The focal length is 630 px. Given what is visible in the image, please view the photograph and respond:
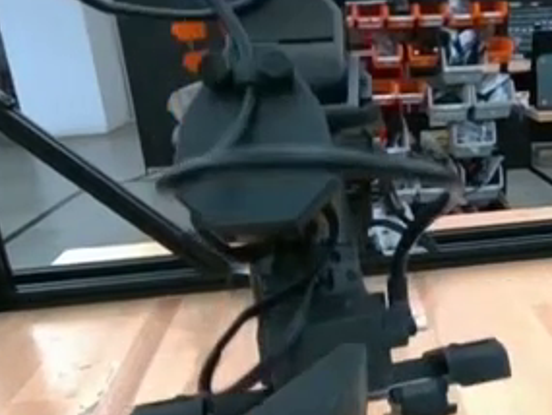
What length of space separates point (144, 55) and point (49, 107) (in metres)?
1.227

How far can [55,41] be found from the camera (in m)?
5.201

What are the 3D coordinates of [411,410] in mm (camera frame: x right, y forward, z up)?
(65, 290, -98)

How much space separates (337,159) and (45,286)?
53.3 cm

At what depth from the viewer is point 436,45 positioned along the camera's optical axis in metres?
2.196

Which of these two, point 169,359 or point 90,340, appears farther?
point 90,340

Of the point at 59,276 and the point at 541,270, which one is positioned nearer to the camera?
the point at 541,270

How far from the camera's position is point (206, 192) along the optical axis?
25.0cm

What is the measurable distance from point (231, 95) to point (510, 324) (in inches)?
14.16

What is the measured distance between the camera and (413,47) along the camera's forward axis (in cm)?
221.3

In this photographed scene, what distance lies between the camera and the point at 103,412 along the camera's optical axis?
47.5 cm

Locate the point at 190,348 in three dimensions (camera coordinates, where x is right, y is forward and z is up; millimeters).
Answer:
(-70, 554, -121)

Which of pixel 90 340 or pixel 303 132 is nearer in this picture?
pixel 303 132

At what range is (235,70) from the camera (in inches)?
10.21

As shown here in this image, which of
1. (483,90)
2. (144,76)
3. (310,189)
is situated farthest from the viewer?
(144,76)

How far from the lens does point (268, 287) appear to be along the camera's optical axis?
0.307 metres

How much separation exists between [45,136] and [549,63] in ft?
6.199

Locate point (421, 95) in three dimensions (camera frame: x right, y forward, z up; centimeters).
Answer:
(51.1, 217.7, 39.1)

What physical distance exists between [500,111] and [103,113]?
383.5cm

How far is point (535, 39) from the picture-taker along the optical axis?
6.772 ft

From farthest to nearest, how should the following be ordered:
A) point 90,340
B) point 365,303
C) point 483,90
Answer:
point 483,90 > point 90,340 > point 365,303

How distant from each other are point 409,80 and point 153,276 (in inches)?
68.24

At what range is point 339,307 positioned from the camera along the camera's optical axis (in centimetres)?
29.3
